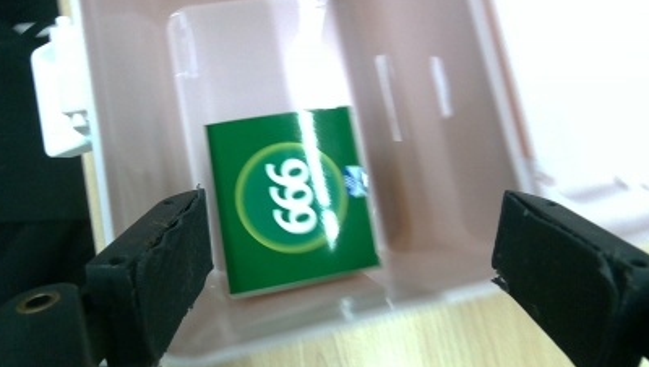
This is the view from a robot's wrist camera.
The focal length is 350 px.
Input: Straight-line distance, the spot at [98, 234] to the spot at [17, 7]?
a: 665 millimetres
b: 344 millimetres
c: 92 millimetres
d: 178 millimetres
Output: d
Input: Estimate how far from the lens the spot at [266, 169] is.
a: 83 millimetres
b: 40 millimetres
c: 176 millimetres
Output: c
Input: So how far away from us is the spot at [224, 60] in this picture?
a: 771 millimetres
b: 153 millimetres
c: 450 millimetres
d: 263 millimetres
Output: d
Input: How far does the camera sit from the spot at [51, 276]?
a: 65 millimetres
b: 129 millimetres
c: 508 millimetres
d: 256 millimetres
Output: d
